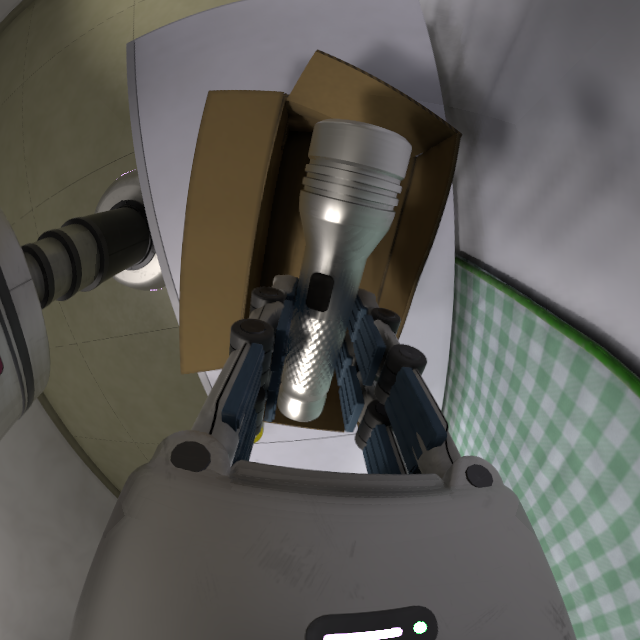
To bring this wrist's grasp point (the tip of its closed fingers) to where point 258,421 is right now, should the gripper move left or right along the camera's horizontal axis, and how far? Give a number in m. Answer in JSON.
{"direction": "left", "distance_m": 0.023}

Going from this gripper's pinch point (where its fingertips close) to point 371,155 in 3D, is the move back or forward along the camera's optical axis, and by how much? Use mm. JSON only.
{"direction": "back", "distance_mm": 54}

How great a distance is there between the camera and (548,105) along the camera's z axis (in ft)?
0.461

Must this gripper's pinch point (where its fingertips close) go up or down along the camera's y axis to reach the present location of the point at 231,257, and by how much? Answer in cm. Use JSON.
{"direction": "up", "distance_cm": 6.0}

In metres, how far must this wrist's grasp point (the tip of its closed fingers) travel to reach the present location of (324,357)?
0.011

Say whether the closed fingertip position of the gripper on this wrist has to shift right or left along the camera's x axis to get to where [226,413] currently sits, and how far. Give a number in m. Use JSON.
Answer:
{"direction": "left", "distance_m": 0.020}

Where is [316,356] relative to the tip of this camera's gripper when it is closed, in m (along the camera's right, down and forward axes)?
(-0.001, 0.010, -0.001)

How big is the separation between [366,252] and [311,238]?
25 millimetres

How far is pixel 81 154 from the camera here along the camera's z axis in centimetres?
82.4

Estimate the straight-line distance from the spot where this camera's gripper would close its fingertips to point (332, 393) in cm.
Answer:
14.8

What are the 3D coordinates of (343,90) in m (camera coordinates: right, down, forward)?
(0.016, -0.155, 0.152)

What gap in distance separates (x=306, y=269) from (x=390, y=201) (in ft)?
0.159

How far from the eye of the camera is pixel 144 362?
129.3cm

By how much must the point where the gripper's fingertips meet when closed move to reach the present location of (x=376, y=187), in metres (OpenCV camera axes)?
(0.023, -0.061, -0.046)

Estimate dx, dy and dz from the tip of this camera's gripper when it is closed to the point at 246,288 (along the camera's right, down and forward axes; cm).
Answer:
(-6.3, -3.7, 9.6)

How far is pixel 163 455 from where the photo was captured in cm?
4.4

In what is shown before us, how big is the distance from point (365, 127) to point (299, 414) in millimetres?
153

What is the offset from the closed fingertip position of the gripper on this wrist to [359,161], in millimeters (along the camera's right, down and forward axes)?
(16, -68, -52)

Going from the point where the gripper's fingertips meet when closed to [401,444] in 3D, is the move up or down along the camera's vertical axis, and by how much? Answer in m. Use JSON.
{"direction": "down", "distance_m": 0.030}

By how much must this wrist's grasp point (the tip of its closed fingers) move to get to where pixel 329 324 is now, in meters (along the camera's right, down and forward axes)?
(0.006, -0.007, -0.010)
